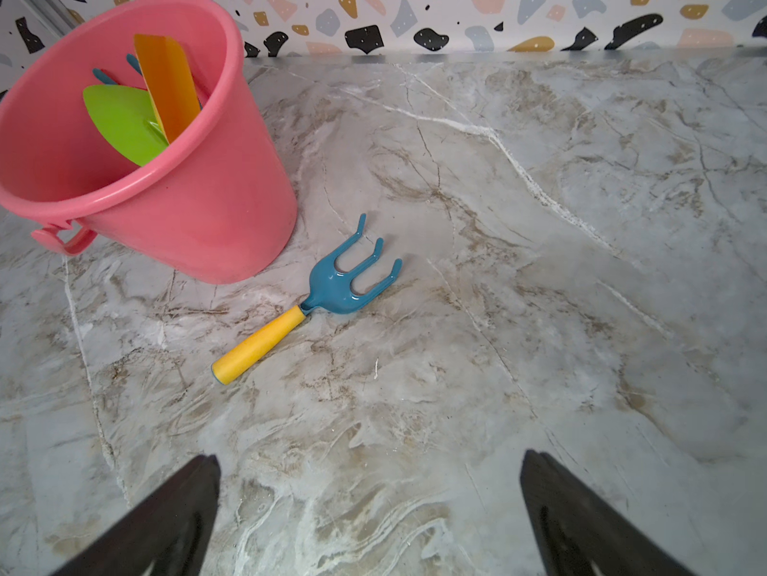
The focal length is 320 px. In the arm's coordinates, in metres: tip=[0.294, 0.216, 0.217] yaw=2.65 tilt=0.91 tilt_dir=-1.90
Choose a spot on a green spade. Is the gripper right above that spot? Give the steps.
Green spade: pixel (121, 121)
Going straight down, the gripper lands at: (423, 454)
Gap right in the picture ≈ -0.250 m
Gap up in the picture ≈ 0.257 m
Picture right, in the arm's axes = (cos(yaw), sin(yaw)) = (cos(2.65), sin(2.65)) = (-0.882, 0.472)
Picture up, in the arm's axes = (-sin(yaw), cos(yaw)) = (-0.472, -0.882)
Move = gap right × picture right + gap up × picture up = -0.250 × (-0.882, 0.472) + 0.257 × (-0.472, -0.882) = (0.099, -0.345) m
Goal = tip + move = (0.294, 0.216) + (0.099, -0.345) = (0.393, -0.129) m
Length of the move = √(0.099² + (-0.345)²) = 0.359 m
Lined up (within 0.02 m)? 0.359 ≥ 0.02, so no
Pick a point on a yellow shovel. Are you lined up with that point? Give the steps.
Yellow shovel: pixel (168, 84)
Going straight down, the gripper lands at: (423, 454)
Gap right in the picture ≈ -0.187 m
Gap up in the picture ≈ 0.264 m
Picture right, in the arm's axes = (cos(yaw), sin(yaw)) = (cos(2.65), sin(2.65)) = (-0.882, 0.472)
Picture up, in the arm's axes = (-sin(yaw), cos(yaw)) = (-0.472, -0.882)
Move = gap right × picture right + gap up × picture up = -0.187 × (-0.882, 0.472) + 0.264 × (-0.472, -0.882) = (0.040, -0.321) m
Goal = tip + move = (0.294, 0.216) + (0.040, -0.321) = (0.334, -0.105) m
Length of the move = √(0.040² + (-0.321)²) = 0.323 m
Lined up (within 0.02 m)? 0.323 ≥ 0.02, so no
